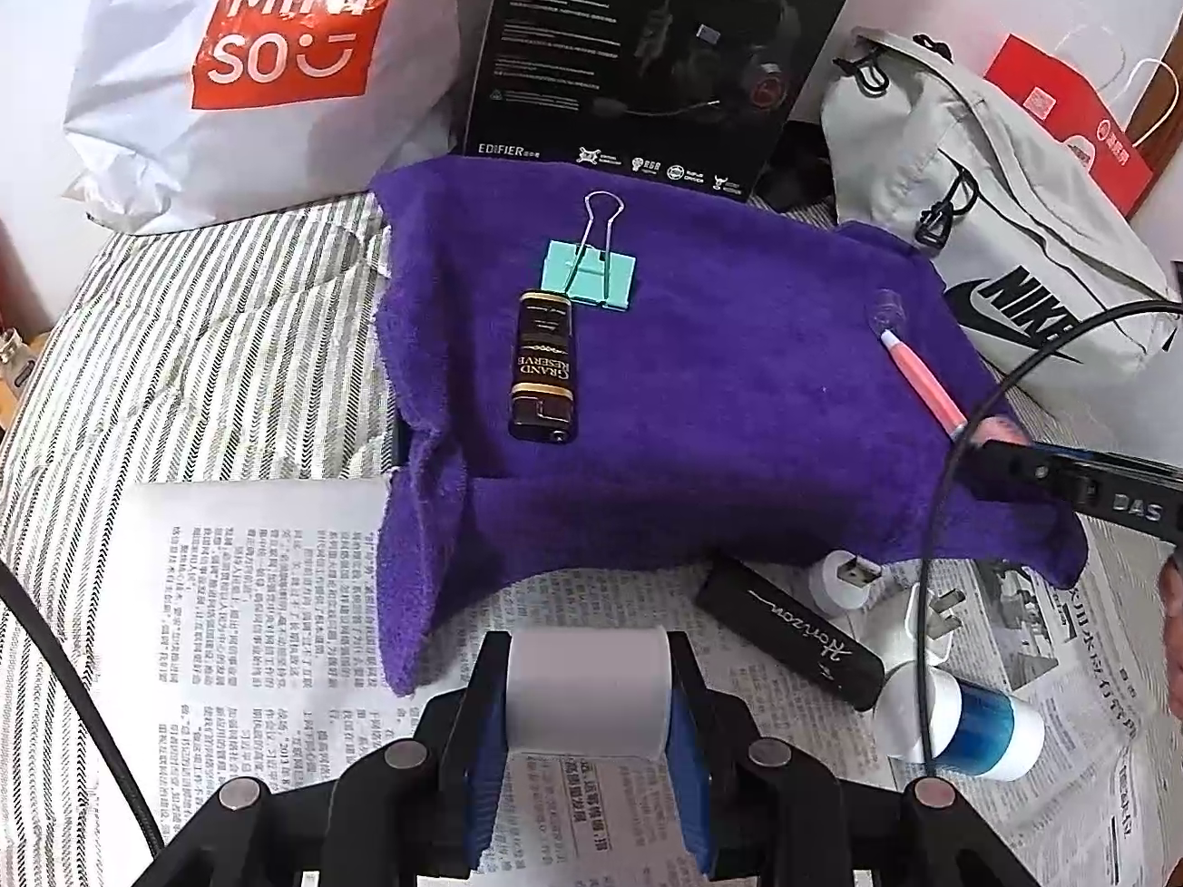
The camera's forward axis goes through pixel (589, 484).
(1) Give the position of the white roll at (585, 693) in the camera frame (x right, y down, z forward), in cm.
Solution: 0.0, 3.5, 10.0
